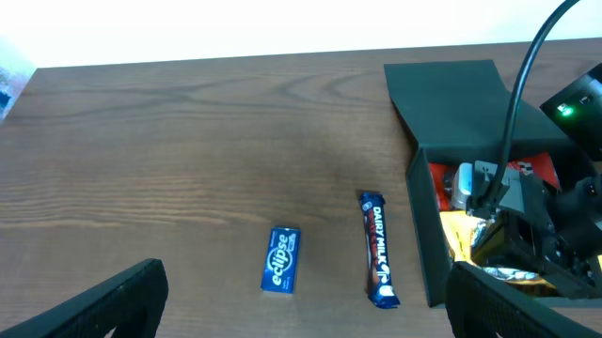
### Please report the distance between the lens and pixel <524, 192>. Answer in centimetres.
28 centimetres.

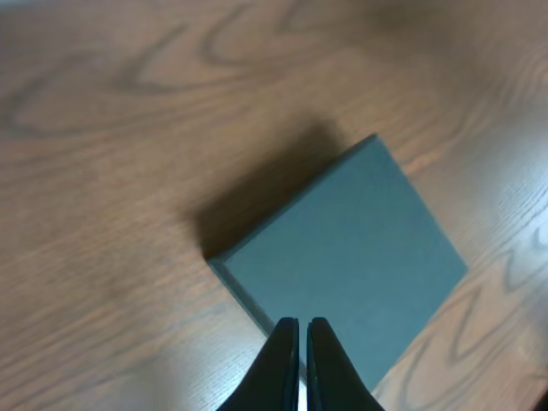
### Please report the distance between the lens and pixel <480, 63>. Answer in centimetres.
56 centimetres.

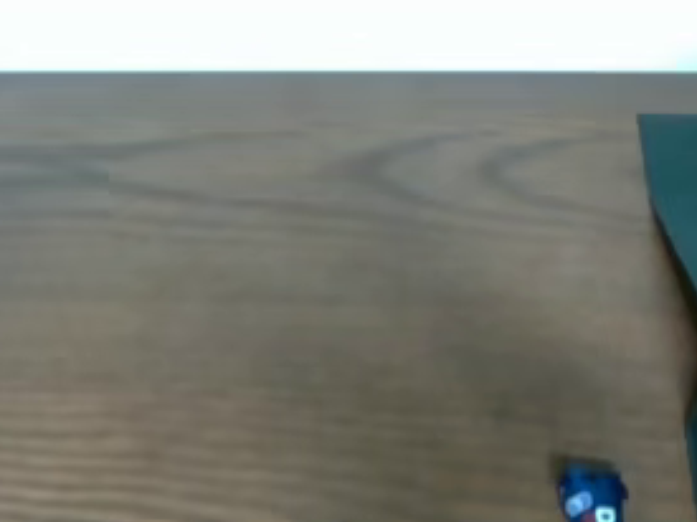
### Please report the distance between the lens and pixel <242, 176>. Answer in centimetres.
57 centimetres.

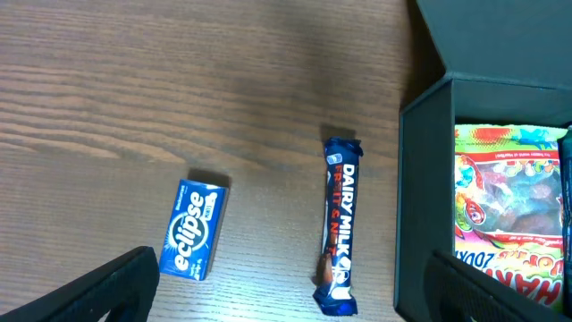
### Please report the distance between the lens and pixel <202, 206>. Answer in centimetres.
24 centimetres.

